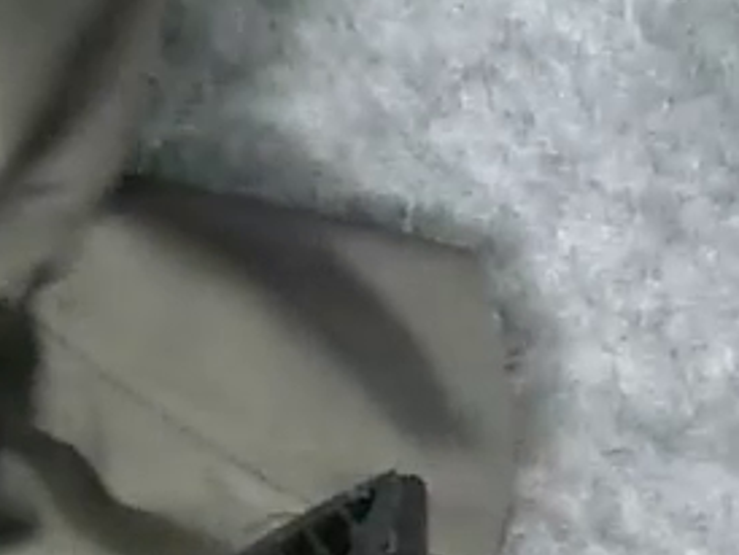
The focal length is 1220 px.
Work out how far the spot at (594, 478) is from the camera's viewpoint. 20.9 cm
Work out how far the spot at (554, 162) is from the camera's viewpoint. 19.4 cm
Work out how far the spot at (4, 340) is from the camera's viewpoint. 20.7 cm
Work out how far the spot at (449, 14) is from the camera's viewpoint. 18.9 cm
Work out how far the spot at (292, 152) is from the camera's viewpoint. 19.7 cm
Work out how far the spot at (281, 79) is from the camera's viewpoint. 19.4 cm
